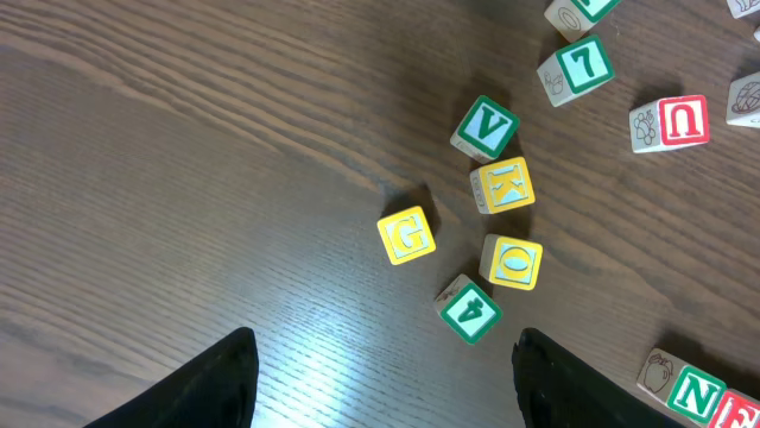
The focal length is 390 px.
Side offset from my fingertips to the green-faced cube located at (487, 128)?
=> 6.6 centimetres right.
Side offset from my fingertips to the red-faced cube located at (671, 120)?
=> 18.1 centimetres right.
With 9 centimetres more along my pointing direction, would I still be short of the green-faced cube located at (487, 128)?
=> Yes.
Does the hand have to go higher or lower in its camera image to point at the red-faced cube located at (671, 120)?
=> Up.
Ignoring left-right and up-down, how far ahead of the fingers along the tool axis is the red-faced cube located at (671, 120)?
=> Around 17.0 centimetres.
